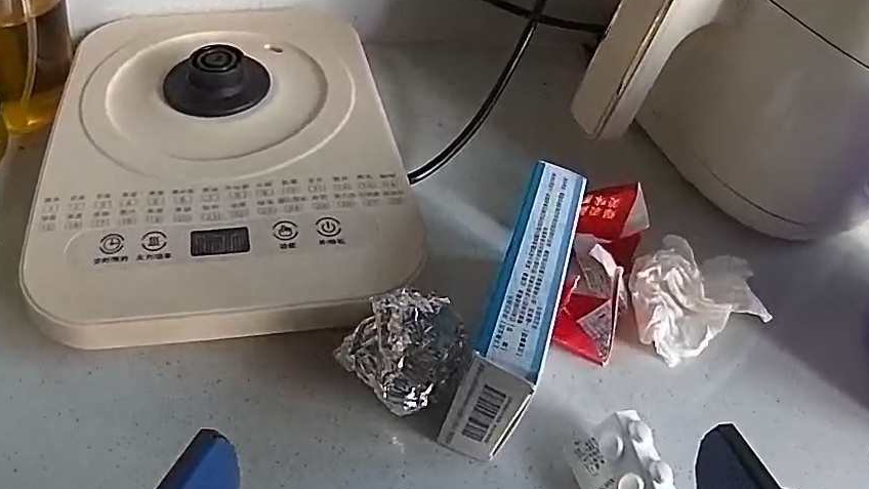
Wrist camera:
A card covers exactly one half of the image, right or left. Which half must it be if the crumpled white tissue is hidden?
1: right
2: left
1
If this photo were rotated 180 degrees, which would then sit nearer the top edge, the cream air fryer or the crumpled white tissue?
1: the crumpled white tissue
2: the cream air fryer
1
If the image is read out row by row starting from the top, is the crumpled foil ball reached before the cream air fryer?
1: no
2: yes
1
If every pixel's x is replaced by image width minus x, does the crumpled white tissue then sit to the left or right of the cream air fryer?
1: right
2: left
1
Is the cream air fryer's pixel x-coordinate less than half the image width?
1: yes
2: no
2
